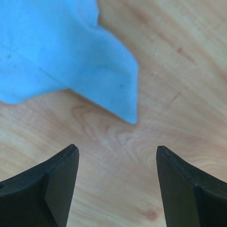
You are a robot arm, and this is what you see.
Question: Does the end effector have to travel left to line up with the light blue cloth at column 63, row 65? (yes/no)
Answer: yes

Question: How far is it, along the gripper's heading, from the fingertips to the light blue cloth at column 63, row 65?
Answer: 4.2 cm in the pointing direction.

